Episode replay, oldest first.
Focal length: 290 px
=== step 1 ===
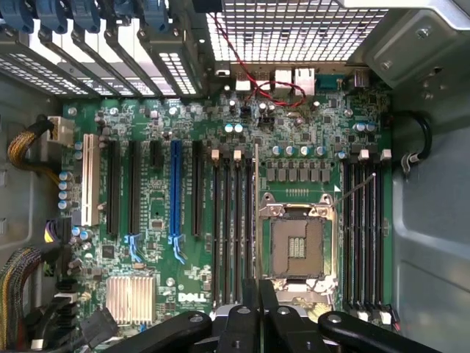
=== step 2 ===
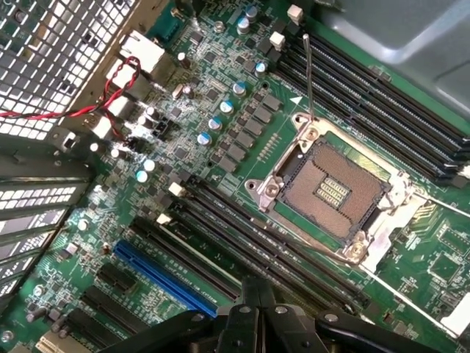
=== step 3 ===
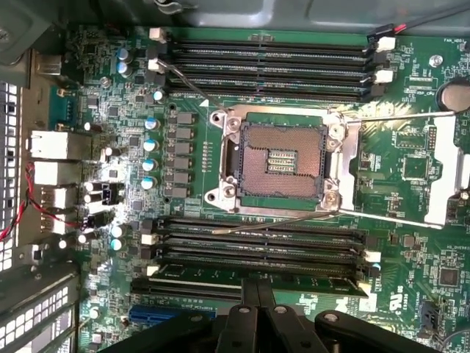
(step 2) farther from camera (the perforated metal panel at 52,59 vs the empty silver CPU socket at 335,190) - the empty silver CPU socket
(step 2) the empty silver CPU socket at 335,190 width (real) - 86 mm
